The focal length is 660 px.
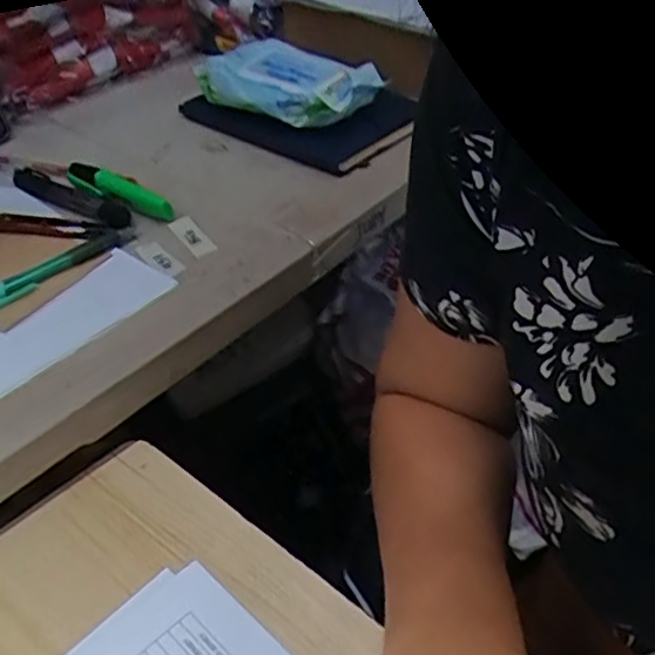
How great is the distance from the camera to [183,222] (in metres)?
0.525

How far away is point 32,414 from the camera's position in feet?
1.235

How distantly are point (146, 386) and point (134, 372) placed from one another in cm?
1.6

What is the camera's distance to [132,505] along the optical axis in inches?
15.60

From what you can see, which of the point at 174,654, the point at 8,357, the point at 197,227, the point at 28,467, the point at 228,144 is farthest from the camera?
the point at 228,144

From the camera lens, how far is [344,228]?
1.712 feet

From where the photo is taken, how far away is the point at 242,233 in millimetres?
514

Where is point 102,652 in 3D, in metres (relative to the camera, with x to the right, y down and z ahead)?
(-0.111, 0.160, 0.323)

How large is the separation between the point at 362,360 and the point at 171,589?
0.433 metres

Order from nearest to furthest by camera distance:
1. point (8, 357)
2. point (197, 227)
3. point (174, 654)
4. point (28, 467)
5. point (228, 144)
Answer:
point (174, 654) → point (28, 467) → point (8, 357) → point (197, 227) → point (228, 144)

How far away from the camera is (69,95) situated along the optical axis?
2.439 ft

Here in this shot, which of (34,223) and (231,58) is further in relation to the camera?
(231,58)

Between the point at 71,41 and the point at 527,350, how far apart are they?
63.9 cm

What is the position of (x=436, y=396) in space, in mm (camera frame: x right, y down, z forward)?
(64, 40, 386)

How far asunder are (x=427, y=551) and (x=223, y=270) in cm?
26.2

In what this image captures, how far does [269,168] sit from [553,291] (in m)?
0.404

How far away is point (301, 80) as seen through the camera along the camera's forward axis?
618 millimetres

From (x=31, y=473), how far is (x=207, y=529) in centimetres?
10.5

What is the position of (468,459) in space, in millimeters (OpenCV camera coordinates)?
(72, 68, 336)

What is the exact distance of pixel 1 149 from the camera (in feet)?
2.113

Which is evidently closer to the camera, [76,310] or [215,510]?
[215,510]

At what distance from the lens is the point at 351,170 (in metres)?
0.575
